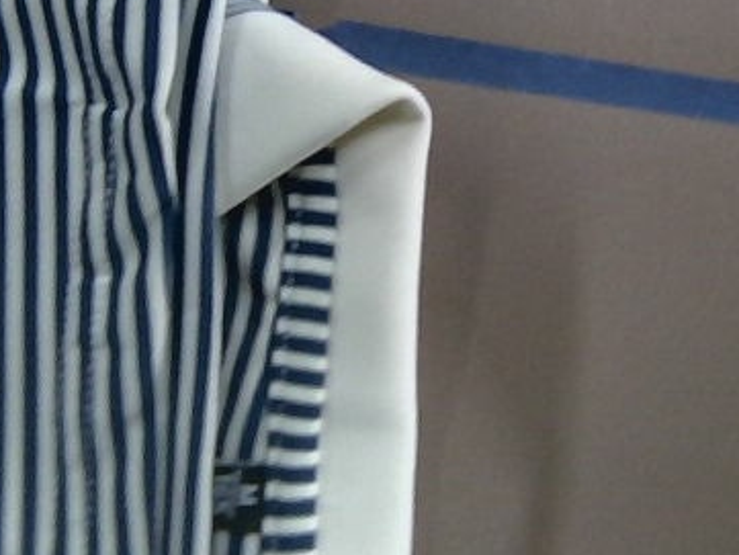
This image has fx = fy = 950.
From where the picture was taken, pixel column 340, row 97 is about 18 cm away.
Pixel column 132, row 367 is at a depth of 19 cm.
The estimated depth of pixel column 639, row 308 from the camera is 21 cm.
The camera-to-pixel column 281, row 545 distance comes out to 20 cm.
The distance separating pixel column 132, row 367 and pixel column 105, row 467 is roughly 2 cm.
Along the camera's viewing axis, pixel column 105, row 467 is 19 cm out.
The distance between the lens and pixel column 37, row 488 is 19 cm.
